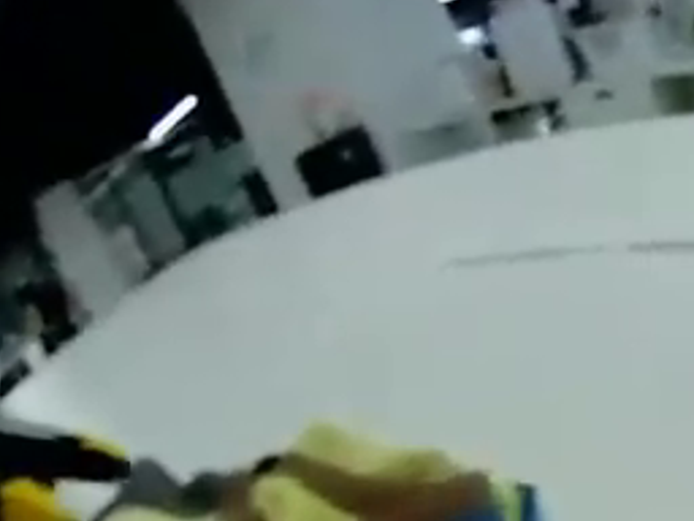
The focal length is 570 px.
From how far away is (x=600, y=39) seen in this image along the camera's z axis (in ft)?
6.711

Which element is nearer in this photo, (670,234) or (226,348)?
(670,234)

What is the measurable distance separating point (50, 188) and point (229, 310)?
5366 millimetres

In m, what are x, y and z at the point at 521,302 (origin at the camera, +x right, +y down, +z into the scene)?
(0.118, 0.027, 0.376)

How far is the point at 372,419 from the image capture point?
31.4 cm

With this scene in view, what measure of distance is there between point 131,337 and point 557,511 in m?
0.940

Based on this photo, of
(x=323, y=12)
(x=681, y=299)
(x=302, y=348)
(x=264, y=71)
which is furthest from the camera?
(x=264, y=71)

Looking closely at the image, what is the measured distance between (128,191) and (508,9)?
4.447m

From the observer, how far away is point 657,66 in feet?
6.412

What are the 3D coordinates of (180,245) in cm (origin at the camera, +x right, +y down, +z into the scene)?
(-167.9, -22.6, 564.1)

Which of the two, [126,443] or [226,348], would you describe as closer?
[126,443]

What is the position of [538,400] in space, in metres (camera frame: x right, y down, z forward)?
(0.093, 0.066, 0.259)

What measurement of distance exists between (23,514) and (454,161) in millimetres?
1055

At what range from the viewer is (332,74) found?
2666 millimetres

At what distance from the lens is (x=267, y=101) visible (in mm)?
2960

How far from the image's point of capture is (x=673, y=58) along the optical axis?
195.0 centimetres

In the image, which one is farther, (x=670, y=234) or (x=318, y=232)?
(x=318, y=232)

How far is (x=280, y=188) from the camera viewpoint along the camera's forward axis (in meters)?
3.128

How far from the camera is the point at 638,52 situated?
200.5cm

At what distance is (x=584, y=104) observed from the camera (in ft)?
6.956

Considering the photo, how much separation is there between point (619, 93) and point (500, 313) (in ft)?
6.630

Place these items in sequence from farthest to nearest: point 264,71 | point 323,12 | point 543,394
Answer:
point 264,71, point 323,12, point 543,394

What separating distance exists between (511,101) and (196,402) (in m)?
2.194
